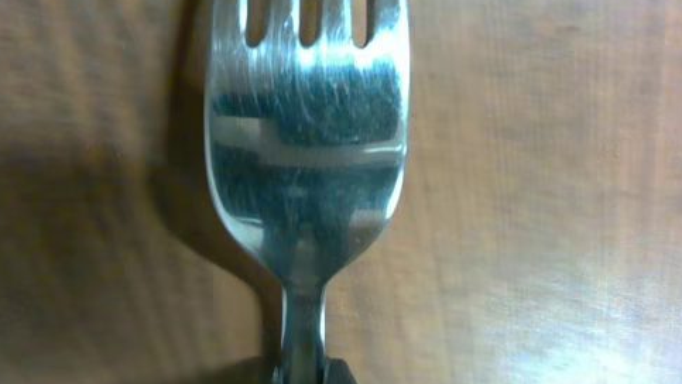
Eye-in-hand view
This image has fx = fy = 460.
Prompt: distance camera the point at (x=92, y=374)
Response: 0.085m

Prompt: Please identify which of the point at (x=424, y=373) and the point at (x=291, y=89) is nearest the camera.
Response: the point at (x=291, y=89)

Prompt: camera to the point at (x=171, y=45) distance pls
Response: 0.068m

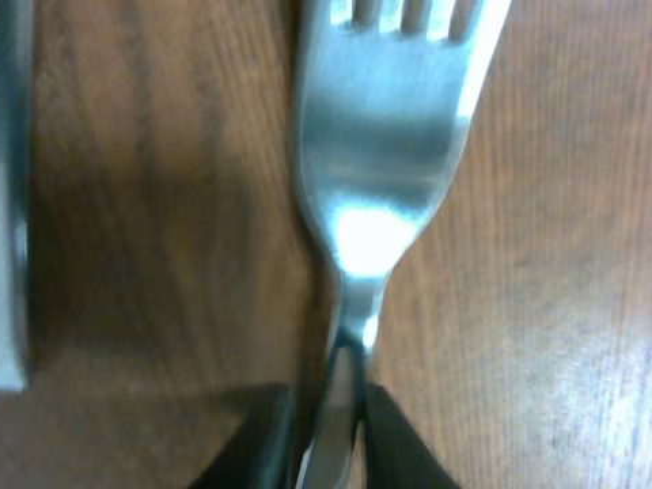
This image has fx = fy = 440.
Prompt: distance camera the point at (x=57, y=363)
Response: 0.089m

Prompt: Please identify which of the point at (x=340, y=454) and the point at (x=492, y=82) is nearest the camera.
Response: the point at (x=492, y=82)

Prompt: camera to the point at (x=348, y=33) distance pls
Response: 0.062m

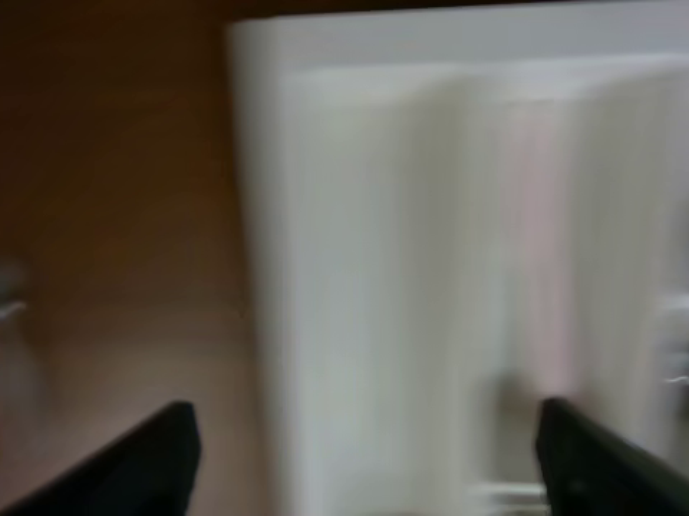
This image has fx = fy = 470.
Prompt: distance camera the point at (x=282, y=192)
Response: 0.213m

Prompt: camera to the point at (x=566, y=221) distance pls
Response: 0.236m

